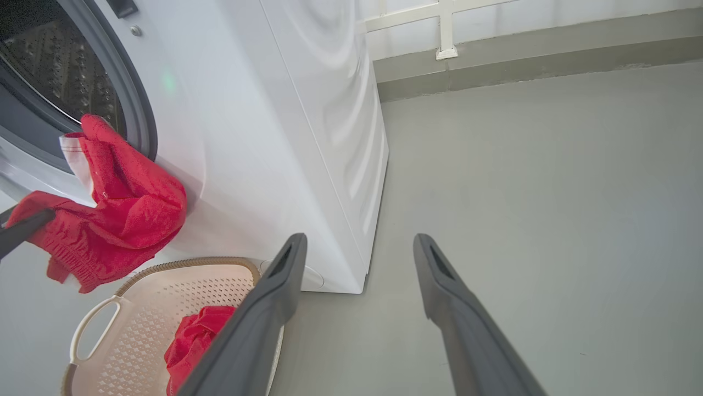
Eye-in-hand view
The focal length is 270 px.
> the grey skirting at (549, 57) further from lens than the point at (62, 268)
yes
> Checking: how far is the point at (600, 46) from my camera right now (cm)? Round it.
~81 cm
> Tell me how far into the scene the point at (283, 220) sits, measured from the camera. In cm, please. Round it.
~37 cm
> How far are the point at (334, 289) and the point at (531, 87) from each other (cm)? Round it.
~95 cm
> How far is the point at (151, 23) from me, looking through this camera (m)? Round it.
~0.23 m
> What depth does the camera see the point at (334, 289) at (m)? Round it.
~0.51 m
